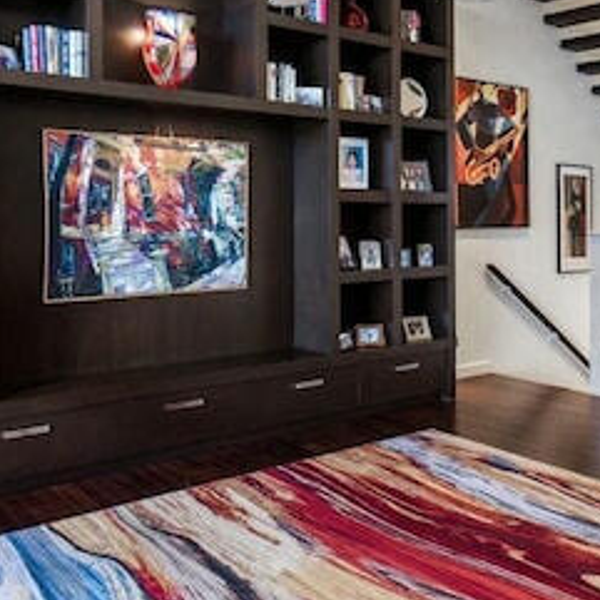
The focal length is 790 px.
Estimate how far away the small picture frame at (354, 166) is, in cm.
522.7
